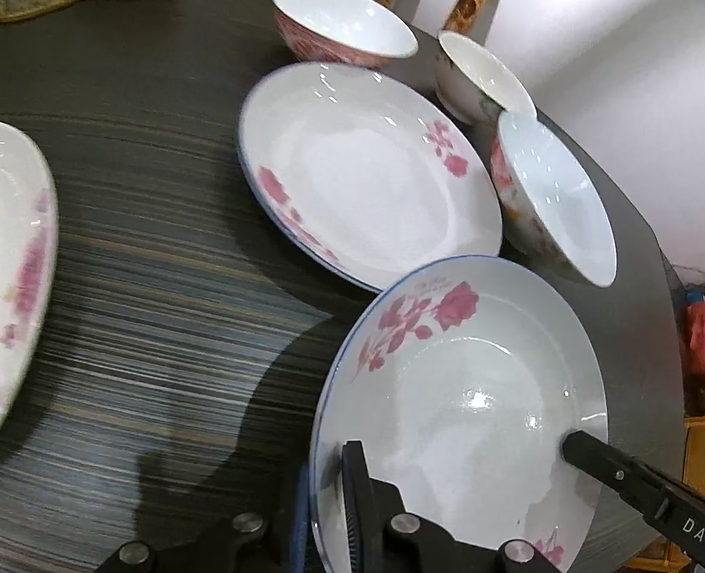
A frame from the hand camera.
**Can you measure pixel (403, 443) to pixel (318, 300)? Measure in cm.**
8.2 centimeters

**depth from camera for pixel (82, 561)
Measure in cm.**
9.1 centimeters

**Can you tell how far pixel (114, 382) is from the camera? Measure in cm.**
12.9 centimeters

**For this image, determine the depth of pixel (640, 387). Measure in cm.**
35.4 centimeters

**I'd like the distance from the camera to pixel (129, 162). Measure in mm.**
164 millimeters

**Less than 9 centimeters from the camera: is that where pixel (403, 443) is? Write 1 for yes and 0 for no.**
0

